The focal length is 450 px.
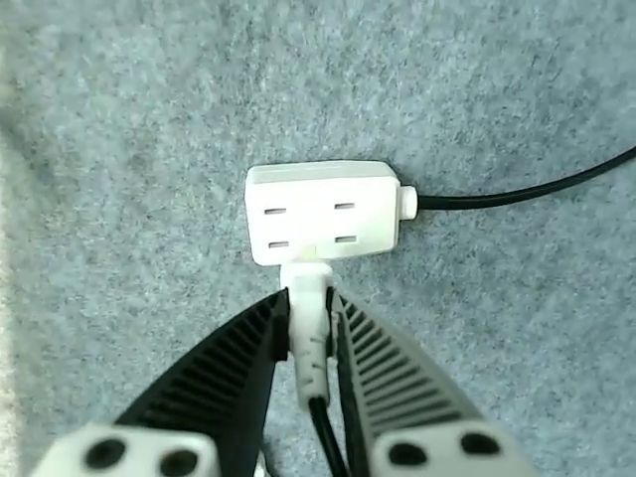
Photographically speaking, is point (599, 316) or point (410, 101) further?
point (599, 316)

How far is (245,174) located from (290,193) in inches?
1.00

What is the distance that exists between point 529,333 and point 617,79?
0.105m

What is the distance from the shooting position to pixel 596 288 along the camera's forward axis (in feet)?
0.617

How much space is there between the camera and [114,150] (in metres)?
0.147

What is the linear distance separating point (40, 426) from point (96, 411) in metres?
0.027

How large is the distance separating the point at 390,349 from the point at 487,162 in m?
0.090

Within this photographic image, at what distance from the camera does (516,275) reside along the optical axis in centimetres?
18.2

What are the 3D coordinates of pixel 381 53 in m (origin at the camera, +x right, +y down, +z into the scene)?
(0.020, -0.058, 0.141)

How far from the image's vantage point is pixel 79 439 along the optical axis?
0.074m

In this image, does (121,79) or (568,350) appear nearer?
(121,79)

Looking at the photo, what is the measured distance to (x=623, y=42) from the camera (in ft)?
0.480

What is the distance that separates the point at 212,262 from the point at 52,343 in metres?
0.074

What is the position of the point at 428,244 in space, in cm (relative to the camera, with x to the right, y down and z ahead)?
(4.3, 0.2, 17.2)

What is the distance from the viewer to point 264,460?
0.701ft

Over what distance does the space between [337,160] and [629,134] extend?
0.345 feet

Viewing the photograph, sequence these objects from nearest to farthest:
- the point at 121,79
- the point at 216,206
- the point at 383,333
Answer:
the point at 383,333 < the point at 121,79 < the point at 216,206

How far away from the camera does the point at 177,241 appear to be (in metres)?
0.163

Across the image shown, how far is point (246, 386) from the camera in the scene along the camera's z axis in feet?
0.308

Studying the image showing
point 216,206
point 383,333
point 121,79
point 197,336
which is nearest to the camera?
point 383,333

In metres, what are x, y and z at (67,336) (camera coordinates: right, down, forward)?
(-0.098, 0.038, 0.177)

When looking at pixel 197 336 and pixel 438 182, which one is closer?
pixel 438 182

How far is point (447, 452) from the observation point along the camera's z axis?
71 mm
